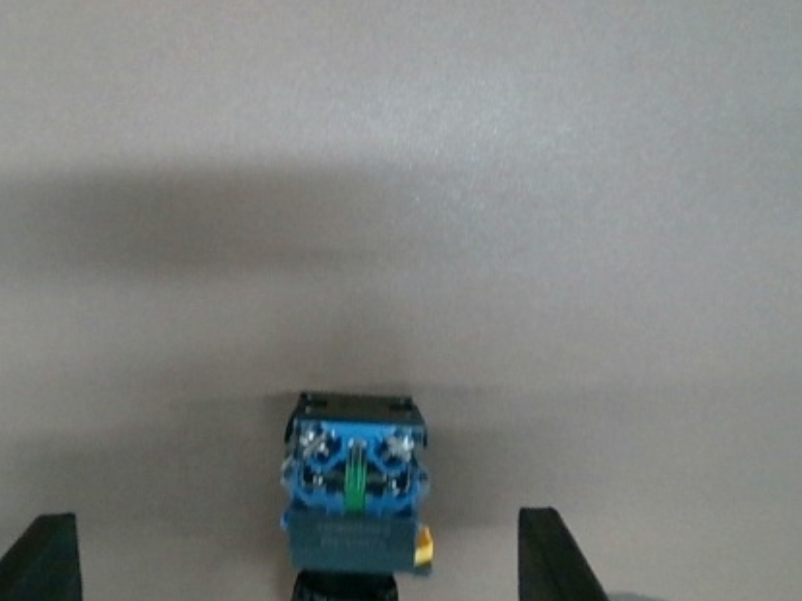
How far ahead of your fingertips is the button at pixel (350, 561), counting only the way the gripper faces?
0.7 inches

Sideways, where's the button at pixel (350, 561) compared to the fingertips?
0.5 inches right

